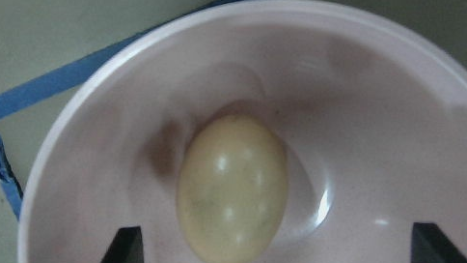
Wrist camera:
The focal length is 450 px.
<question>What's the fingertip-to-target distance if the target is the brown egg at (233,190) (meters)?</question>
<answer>0.022 meters</answer>
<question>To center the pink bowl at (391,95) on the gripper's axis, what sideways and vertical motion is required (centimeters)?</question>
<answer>right by 4.6 centimeters and up by 4.9 centimeters</answer>
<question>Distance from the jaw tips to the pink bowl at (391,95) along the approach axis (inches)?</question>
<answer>0.7 inches</answer>
